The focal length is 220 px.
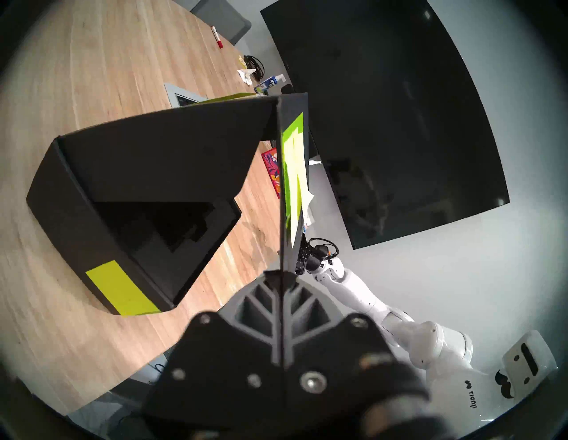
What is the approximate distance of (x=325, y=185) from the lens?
1.39 metres

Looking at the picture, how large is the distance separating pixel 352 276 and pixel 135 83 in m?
0.85

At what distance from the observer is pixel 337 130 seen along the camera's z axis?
4.029 ft

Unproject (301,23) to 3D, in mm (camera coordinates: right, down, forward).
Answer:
(117, -1180, 1138)

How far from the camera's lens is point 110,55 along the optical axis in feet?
1.23

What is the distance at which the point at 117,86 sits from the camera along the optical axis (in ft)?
1.27

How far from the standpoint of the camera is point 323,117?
1237mm

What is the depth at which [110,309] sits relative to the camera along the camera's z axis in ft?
0.88

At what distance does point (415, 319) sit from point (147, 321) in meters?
1.65

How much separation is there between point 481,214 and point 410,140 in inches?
24.33

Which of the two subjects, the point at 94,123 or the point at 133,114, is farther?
the point at 133,114

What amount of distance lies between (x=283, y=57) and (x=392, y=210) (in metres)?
1.13

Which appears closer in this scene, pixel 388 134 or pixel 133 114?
pixel 133 114

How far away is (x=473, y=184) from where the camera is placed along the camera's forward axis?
3.398 feet

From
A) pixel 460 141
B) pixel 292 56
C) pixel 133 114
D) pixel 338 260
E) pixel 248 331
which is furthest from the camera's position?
pixel 292 56

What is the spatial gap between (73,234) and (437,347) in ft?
2.12

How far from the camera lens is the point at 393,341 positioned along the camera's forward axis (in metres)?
0.66

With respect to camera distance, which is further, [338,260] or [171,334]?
[338,260]

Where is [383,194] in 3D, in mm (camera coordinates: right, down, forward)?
(582, -139, 1206)

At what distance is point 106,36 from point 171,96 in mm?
229

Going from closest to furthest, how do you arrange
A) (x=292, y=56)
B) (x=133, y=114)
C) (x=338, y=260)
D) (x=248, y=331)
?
(x=248, y=331) < (x=133, y=114) < (x=338, y=260) < (x=292, y=56)

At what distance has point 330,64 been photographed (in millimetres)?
1155

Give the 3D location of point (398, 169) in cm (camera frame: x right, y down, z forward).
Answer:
(64.9, -27.4, 115.7)
